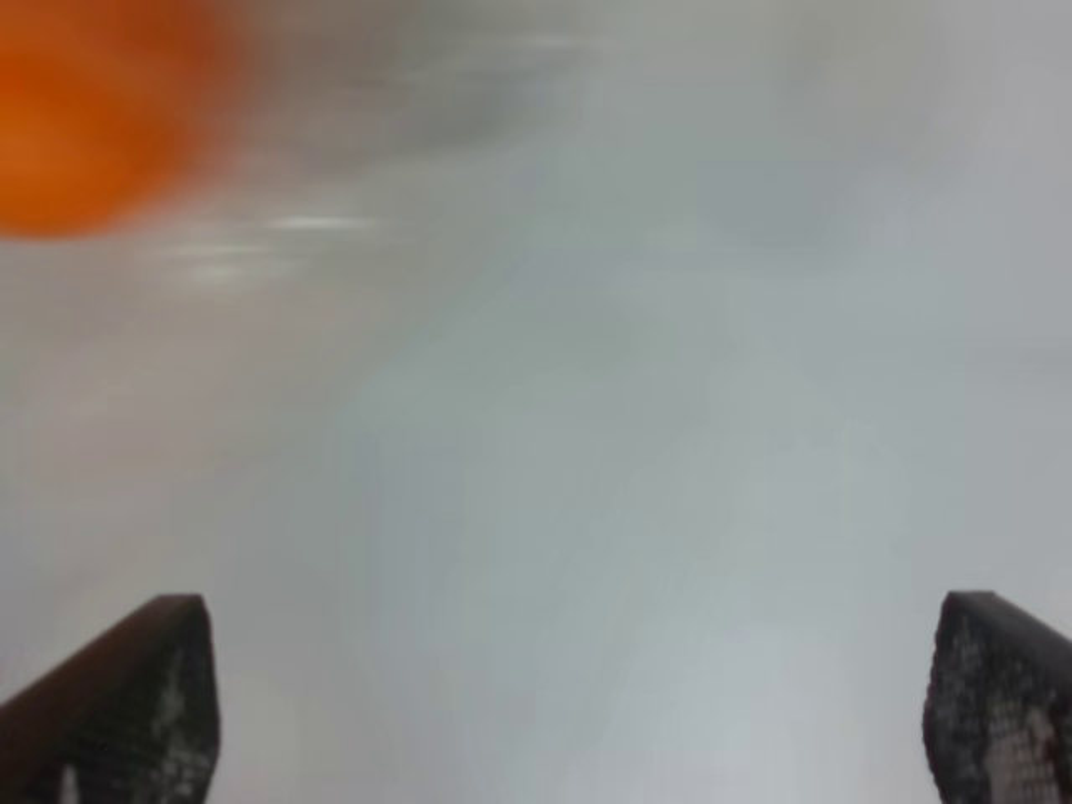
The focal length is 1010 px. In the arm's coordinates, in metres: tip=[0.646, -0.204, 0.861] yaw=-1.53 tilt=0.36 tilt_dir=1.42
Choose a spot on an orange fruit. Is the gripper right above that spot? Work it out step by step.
Orange fruit: at (92, 111)
Where the gripper would land: (721, 408)
Gap right in the picture: about -0.117 m
Gap up in the picture: about 0.060 m
Picture right, in the arm's axes = (cos(yaw), sin(yaw)) = (cos(-1.53), sin(-1.53)) = (0.041, -0.999)
Picture up, in the arm's axes = (-sin(yaw), cos(yaw)) = (0.999, 0.041)
Move = gap right * picture right + gap up * picture up = -0.117 * (0.041, -0.999) + 0.060 * (0.999, 0.041) = (0.055, 0.119) m
Target = tip + move = (0.646, -0.204) + (0.055, 0.119) = (0.701, -0.085) m
Distance to move = sqrt(0.055^2 + 0.119^2) = 0.131 m
Lined up (within 0.02 m)? 0.131 >= 0.02, so no
